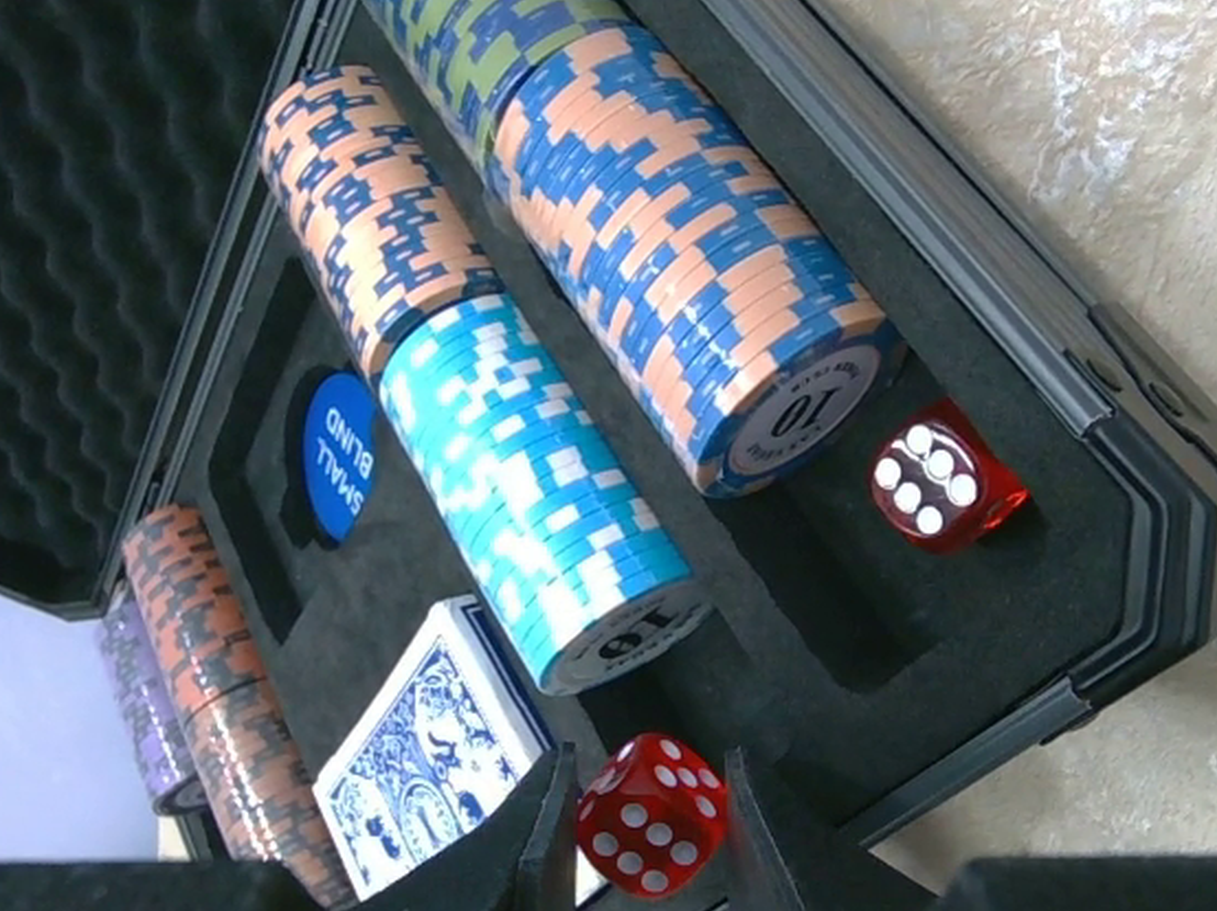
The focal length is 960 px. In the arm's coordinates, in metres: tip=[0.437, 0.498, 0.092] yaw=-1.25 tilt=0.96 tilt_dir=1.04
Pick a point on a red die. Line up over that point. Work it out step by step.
Red die: at (655, 802)
Spot straight below the gripper: (654, 758)
Error right in the picture ≈ 0.003 m
Error up in the picture ≈ -0.005 m
Picture right, in the arm's axes = (cos(yaw), sin(yaw)) = (cos(-1.25), sin(-1.25)) = (0.315, -0.949)
Picture up, in the arm's axes = (-sin(yaw), cos(yaw)) = (0.949, 0.315)
Move = error right × picture right + error up × picture up = 0.003 × (0.315, -0.949) + (-0.005) × (0.949, 0.315) = (-0.004, -0.004) m
New position = tip + move = (0.437, 0.498) + (-0.004, -0.004) = (0.433, 0.494) m
Distance to move = √((-0.004)² + (-0.004)²) = 0.006 m
Already lined up (within 0.02 m)? 0.006 < 0.02, so yes
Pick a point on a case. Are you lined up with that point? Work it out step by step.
Case: at (34, 374)
Spot straight below the gripper: (654, 758)
Error right in the picture ≈ -0.275 m
Error up in the picture ≈ 0.074 m
Picture right, in the arm's axes = (cos(yaw), sin(yaw)) = (cos(-1.25), sin(-1.25)) = (0.315, -0.949)
Picture up, in the arm's axes = (-sin(yaw), cos(yaw)) = (0.949, 0.315)
Move = error right × picture right + error up × picture up = -0.275 × (0.315, -0.949) + 0.074 × (0.949, 0.315) = (-0.016, 0.284) m
New position = tip + move = (0.437, 0.498) + (-0.016, 0.284) = (0.421, 0.782) m
Distance to move = √((-0.016)² + 0.284²) = 0.284 m
Lined up (within 0.02 m)? 0.284 ≥ 0.02, so no
